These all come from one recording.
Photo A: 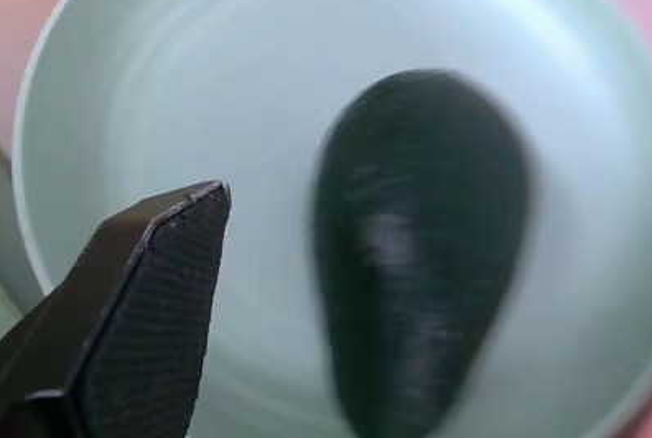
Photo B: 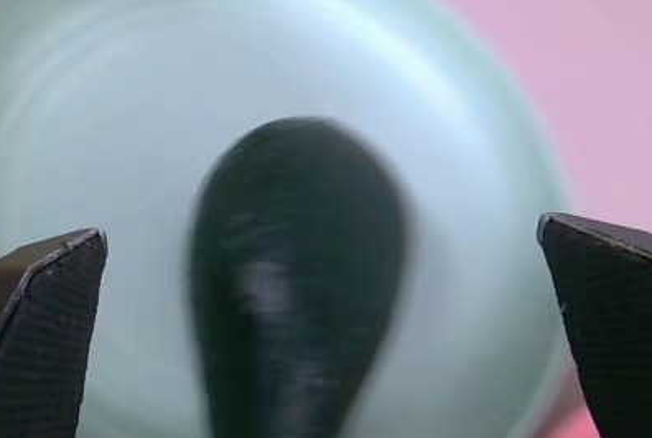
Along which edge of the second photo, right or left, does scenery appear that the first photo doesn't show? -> right
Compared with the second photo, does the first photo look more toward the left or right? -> left
